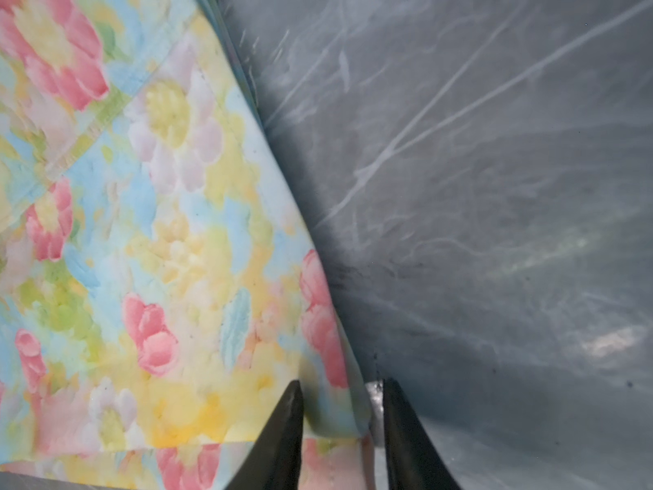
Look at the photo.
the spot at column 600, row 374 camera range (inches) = 2.8
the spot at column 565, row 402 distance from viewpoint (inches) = 3.0
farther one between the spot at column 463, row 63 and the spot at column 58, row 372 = spot at column 58, row 372
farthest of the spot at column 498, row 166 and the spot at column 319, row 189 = spot at column 319, row 189
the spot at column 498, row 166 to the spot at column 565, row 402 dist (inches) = 2.6
